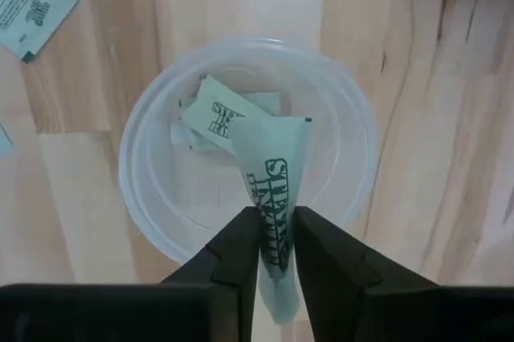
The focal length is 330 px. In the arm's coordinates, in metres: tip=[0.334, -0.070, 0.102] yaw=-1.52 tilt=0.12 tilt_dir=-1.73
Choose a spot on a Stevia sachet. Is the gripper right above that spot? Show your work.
Stevia sachet: at (276, 195)
Where the gripper would land: (277, 219)
Error right in the image ≈ -0.002 m
Error up in the image ≈ 0.012 m
Image right, in the arm's axes = (cos(yaw), sin(yaw)) = (cos(-1.52), sin(-1.52)) = (0.051, -0.999)
Image up, in the arm's axes = (-sin(yaw), cos(yaw)) = (0.999, 0.051)
Move = error right × image right + error up × image up = -0.002 × (0.051, -0.999) + 0.012 × (0.999, 0.051) = (0.012, 0.003) m
New position = tip + move = (0.334, -0.070) + (0.012, 0.003) = (0.346, -0.067) m
Length of the move = √(0.012² + 0.003²) = 0.012 m
Lined up (within 0.02 m)? 0.012 < 0.02, so yes
